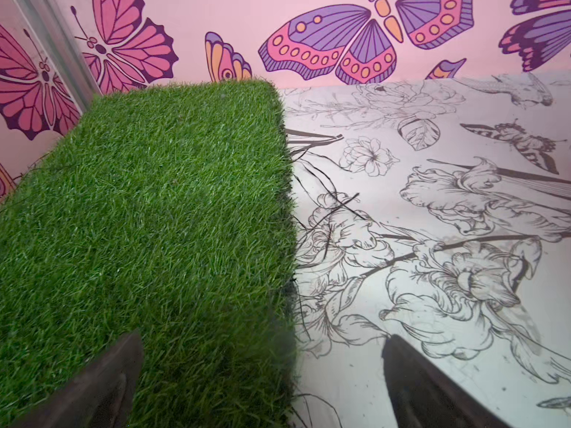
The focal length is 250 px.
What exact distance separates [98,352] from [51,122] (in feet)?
1.25

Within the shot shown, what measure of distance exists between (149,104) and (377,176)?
32.8cm

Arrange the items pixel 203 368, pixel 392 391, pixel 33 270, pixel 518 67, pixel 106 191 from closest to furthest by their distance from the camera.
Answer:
pixel 392 391, pixel 203 368, pixel 33 270, pixel 106 191, pixel 518 67

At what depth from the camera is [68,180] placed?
24.0cm

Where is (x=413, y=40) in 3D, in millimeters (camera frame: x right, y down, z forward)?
(189, -244, 384)

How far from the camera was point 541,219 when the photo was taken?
22.6 centimetres

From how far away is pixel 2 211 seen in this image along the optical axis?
0.704ft

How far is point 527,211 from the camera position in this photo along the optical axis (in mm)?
232

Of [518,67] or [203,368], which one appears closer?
[203,368]

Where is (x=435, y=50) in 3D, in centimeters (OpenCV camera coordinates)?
(22.8, -23.5, 39.8)

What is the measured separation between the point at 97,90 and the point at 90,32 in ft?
0.27

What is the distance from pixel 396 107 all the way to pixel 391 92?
4.4cm

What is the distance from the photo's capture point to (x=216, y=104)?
0.34 meters

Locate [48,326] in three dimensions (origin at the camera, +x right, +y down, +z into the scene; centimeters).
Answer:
(-15.8, 7.0, 15.1)

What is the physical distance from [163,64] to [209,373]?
1.385 feet

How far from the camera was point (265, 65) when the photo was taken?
0.39 meters

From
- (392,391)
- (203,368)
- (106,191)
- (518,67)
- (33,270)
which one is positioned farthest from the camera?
(518,67)

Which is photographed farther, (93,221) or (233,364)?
(93,221)

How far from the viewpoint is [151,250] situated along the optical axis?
7.62 inches

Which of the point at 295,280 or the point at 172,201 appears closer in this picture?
the point at 295,280

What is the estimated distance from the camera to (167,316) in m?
0.16

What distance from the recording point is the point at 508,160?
0.902 feet
